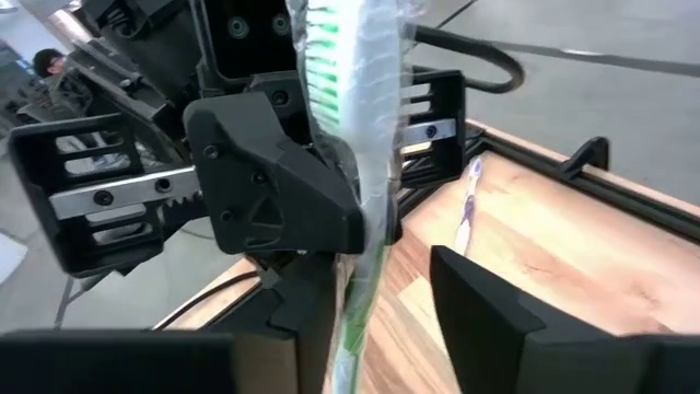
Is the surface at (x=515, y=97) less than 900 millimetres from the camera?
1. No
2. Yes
1. No
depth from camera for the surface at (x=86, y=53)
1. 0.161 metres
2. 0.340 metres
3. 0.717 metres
2. 0.340 metres
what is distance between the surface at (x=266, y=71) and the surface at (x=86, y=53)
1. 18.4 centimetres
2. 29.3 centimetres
2. 29.3 centimetres
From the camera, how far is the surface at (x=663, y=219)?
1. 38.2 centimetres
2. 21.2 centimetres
1. 38.2 centimetres
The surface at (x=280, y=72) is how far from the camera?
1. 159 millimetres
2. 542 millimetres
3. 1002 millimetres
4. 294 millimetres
1. 159 millimetres
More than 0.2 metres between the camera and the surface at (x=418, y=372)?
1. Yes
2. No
1. Yes
